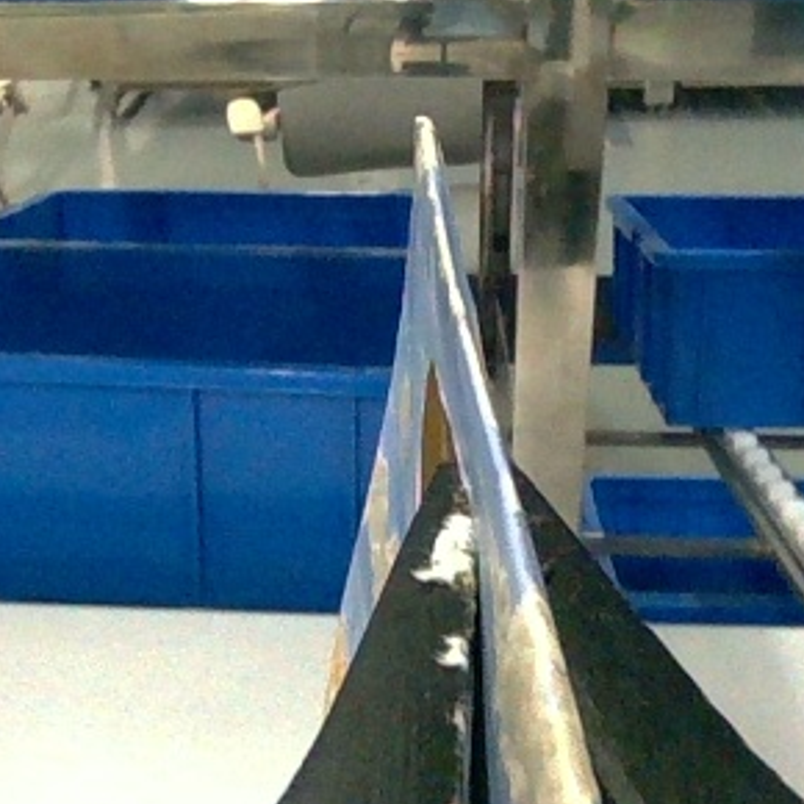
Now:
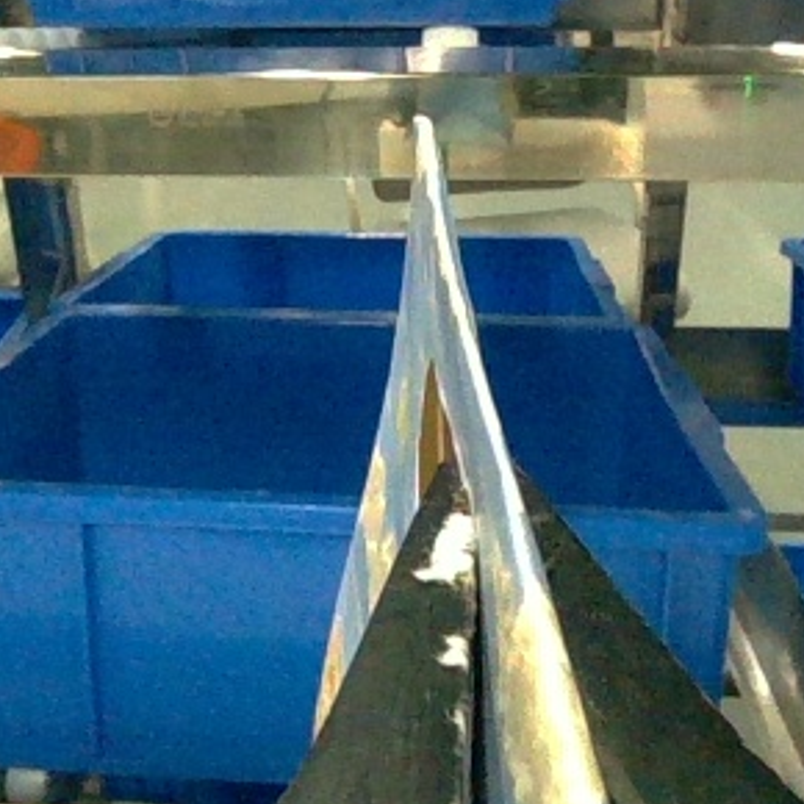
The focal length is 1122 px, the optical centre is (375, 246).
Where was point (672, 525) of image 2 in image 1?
[353, 376]
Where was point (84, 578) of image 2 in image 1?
out of view
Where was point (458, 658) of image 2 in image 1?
on the gripper
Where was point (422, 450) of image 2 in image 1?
on the gripper
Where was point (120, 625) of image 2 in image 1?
out of view
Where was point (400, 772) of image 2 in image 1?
on the gripper
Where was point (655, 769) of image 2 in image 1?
on the gripper
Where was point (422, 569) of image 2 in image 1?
on the gripper
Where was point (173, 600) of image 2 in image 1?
out of view
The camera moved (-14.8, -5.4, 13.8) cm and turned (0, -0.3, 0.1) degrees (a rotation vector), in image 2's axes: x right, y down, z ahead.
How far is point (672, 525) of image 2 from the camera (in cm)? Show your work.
In image 1: (353, 376)
Lens distortion: small
Corrected for the turn = (353, 376) rotated by (0, 0.3, -0.1) degrees = (359, 376)
Disparity in x = 359 - 672 = -313 px
Pixels from centre = 359 - 375 = -16 px
Depth = (focal length × move right - pixels from centre × move ahead) / disparity = (1122 × (-14.8) - (-16) × 13.8) / (-313) = (-16605.6 - (-220.8)) / (-313) = -16384.8 / (-313) = 52.3 cm
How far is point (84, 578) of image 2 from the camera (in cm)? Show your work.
In image 1: out of view, so can't triangulate
Estimated depth ≈ 55.3 cm
